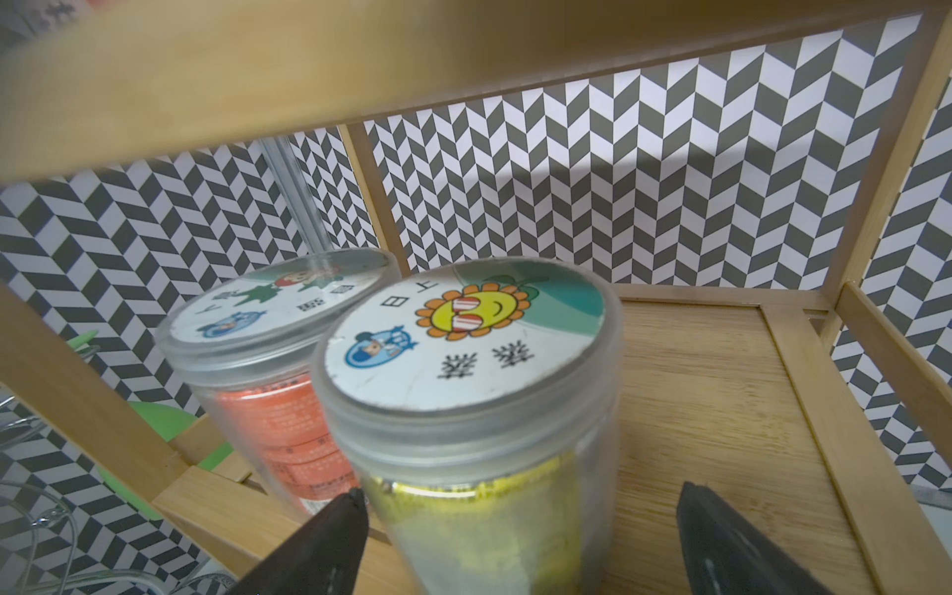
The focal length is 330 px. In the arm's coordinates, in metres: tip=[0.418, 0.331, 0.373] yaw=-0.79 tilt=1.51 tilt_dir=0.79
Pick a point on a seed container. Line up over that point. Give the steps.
Seed container: pixel (463, 335)
Where the gripper would land: (504, 502)
Error right in the picture ≈ -0.004 m
Error up in the picture ≈ 0.013 m
Picture right, in the arm's axes = (cos(yaw), sin(yaw)) = (cos(-0.79), sin(-0.79)) = (0.704, -0.710)
Picture up, in the arm's axes = (-sin(yaw), cos(yaw)) = (0.710, 0.704)
Move = error right * picture right + error up * picture up = -0.004 * (0.704, -0.710) + 0.013 * (0.710, 0.704) = (0.006, 0.012) m
Goal = tip + move = (0.418, 0.331) + (0.006, 0.012) = (0.424, 0.343) m
Length of the move = sqrt(0.006^2 + 0.012^2) = 0.013 m
Lined up before the move (within 0.02 m)? 0.013 < 0.02, so yes
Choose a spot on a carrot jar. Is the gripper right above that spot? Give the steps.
Carrot jar: pixel (267, 319)
Where the gripper would land: (504, 502)
Error right in the picture ≈ -0.073 m
Error up in the picture ≈ 0.036 m
Picture right, in the arm's axes = (cos(yaw), sin(yaw)) = (cos(-0.79), sin(-0.79)) = (0.704, -0.710)
Picture up, in the arm's axes = (-sin(yaw), cos(yaw)) = (0.710, 0.704)
Move = error right * picture right + error up * picture up = -0.073 * (0.704, -0.710) + 0.036 * (0.710, 0.704) = (-0.026, 0.077) m
Goal = tip + move = (0.418, 0.331) + (-0.026, 0.077) = (0.392, 0.408) m
Length of the move = sqrt((-0.026)^2 + 0.077^2) = 0.081 m
Lined up (within 0.02 m)? 0.081 >= 0.02, so no
